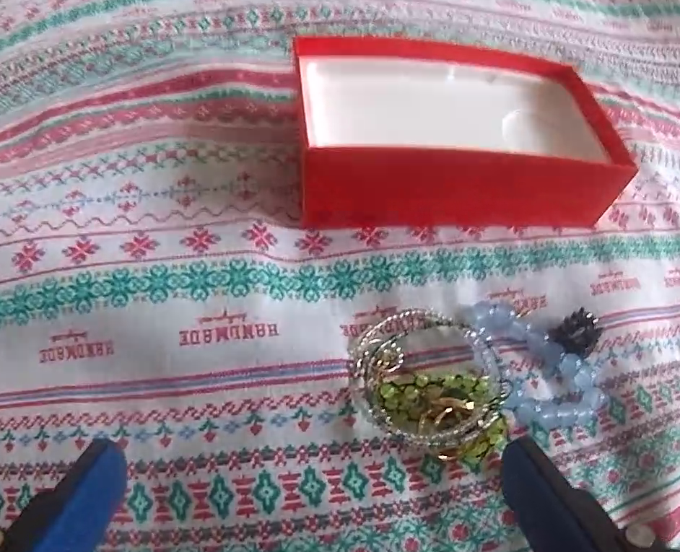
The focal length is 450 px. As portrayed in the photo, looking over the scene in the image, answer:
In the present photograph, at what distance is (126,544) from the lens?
136 mm

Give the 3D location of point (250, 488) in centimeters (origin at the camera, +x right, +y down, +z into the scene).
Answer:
(-3.4, 8.1, 15.4)

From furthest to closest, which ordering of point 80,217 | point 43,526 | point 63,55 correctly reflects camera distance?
1. point 63,55
2. point 80,217
3. point 43,526

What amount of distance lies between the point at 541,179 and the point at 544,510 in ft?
0.548

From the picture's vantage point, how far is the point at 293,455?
0.164m

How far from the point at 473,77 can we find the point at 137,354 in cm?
23.5

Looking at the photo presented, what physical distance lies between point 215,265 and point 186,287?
0.017m

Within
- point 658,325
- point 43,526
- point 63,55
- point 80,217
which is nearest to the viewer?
point 43,526

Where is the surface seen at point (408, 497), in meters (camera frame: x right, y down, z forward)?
(0.029, 0.088, 0.161)

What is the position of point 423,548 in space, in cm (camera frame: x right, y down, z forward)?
(3.5, 10.6, 14.9)

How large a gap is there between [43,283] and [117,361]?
0.171 feet

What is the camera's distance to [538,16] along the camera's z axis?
1.210ft

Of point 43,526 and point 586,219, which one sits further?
point 586,219

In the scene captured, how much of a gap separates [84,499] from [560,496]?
101 mm

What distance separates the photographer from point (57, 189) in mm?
200

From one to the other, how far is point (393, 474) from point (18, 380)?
17.5 centimetres

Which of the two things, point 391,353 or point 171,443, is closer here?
point 171,443

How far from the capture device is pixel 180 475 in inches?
6.11

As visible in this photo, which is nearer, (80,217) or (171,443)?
(171,443)

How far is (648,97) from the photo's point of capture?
1.095 ft

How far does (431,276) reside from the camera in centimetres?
21.4

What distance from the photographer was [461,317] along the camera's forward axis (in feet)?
0.675

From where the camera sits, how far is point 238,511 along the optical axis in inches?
5.87
